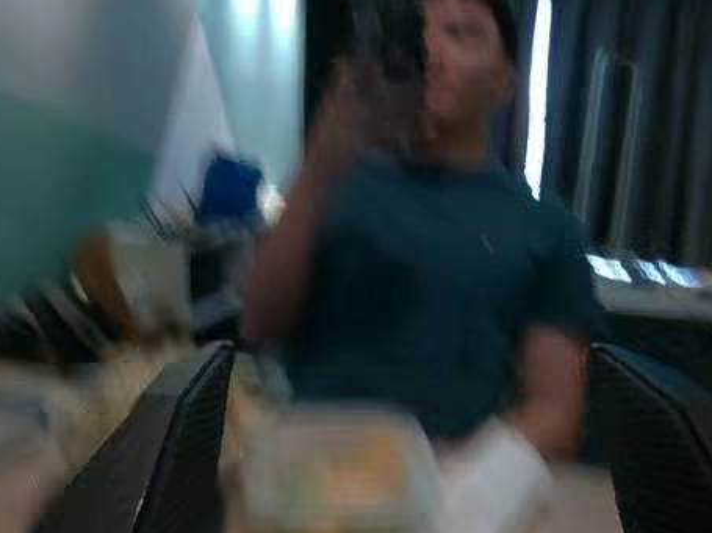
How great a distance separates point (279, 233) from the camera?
824 millimetres

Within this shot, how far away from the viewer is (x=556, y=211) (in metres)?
0.84

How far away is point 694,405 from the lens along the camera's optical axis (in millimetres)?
83

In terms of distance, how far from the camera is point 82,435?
16.55 inches

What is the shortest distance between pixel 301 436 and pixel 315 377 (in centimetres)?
39.4

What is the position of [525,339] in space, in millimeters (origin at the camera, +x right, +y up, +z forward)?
(217, -95, 809)

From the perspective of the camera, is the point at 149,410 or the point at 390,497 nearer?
the point at 149,410

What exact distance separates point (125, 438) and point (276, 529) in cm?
30.3

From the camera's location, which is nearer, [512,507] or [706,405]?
[706,405]

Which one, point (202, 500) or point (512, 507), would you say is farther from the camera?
point (512, 507)

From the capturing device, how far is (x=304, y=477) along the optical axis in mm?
396

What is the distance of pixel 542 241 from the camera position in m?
0.81

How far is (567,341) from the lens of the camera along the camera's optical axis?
79.8 centimetres

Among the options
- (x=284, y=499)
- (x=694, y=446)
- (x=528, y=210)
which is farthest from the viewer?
(x=528, y=210)

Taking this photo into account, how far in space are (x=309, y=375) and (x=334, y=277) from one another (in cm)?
13.7

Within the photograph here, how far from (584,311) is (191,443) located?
0.78m

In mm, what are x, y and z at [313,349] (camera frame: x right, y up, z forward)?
(-57, -113, 843)

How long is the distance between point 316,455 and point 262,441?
0.04 m

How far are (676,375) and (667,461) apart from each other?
0.050 ft

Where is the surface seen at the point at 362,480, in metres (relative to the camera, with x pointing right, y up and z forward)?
(0.004, -0.138, 0.398)

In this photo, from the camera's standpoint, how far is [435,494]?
14.61 inches

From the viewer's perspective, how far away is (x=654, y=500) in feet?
0.28

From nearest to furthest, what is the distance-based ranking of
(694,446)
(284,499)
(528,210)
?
1. (694,446)
2. (284,499)
3. (528,210)
